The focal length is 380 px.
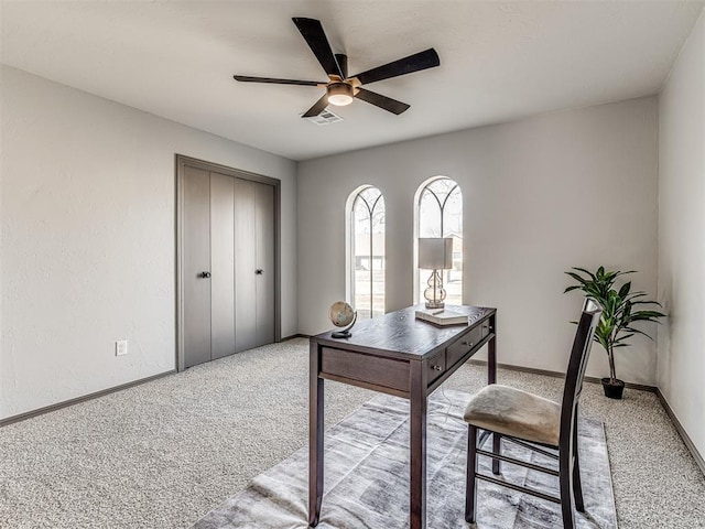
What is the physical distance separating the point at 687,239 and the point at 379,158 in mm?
3041

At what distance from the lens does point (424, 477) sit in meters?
1.41

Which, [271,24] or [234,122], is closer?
[271,24]

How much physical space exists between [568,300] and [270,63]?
3213mm

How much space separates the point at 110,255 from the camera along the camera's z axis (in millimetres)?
3205

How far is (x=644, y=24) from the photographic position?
216 cm

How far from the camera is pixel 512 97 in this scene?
3.14 m

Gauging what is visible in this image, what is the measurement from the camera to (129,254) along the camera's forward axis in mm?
3342

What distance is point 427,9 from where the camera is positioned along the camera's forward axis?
2029mm

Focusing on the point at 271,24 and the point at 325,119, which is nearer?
the point at 271,24

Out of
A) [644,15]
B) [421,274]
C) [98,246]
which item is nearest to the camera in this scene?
[644,15]

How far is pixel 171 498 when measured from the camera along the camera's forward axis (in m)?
1.80

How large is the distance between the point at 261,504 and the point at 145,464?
0.81 meters

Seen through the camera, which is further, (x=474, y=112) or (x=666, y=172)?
(x=474, y=112)

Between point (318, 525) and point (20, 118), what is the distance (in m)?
3.27

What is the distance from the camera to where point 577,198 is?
3414 millimetres

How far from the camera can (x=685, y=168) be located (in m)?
2.39

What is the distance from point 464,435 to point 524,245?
204cm

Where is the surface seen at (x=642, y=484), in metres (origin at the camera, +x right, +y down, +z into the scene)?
(1.46, 1.11, 1.90)

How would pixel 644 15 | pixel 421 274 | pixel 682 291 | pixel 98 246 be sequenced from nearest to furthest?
1. pixel 644 15
2. pixel 682 291
3. pixel 98 246
4. pixel 421 274

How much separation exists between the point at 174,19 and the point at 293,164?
10.1ft

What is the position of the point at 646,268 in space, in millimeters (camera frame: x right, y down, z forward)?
(2465, 32, 3158)

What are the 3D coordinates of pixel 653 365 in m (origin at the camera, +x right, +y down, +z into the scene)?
(2.52, 0.84, 3.15)
